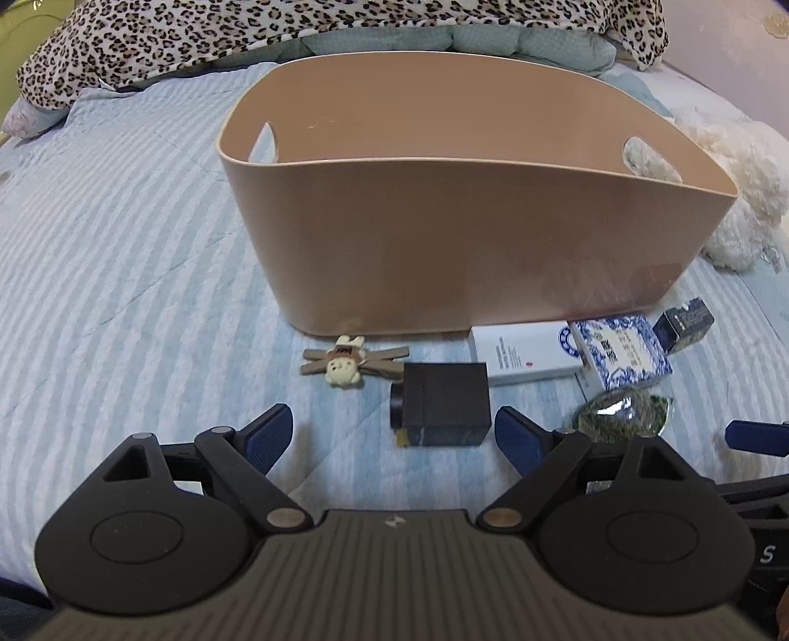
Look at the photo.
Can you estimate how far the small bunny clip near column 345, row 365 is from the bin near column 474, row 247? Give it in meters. 0.083 m.
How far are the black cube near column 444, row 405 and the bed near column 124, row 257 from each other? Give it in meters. 0.266 m.
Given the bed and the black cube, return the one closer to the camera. The black cube.
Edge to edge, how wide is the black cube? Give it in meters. 0.043 m.
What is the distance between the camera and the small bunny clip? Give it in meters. 0.177 m.
